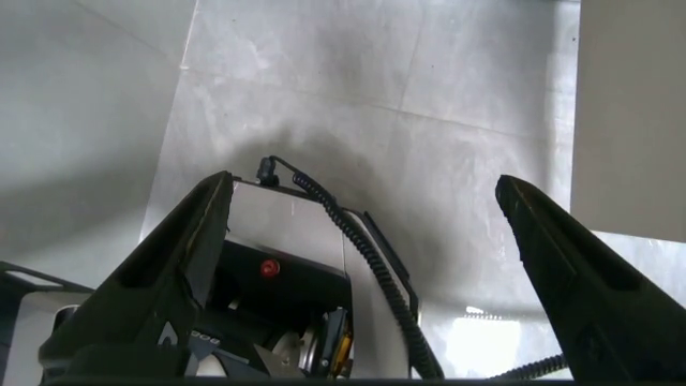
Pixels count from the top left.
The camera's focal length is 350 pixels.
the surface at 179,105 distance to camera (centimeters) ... 89.6
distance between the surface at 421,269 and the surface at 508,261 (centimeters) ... 17.2
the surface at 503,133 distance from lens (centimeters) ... 71.4
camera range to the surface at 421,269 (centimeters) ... 73.9
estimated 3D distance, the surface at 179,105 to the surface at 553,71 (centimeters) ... 85.8
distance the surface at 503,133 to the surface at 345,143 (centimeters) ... 32.9
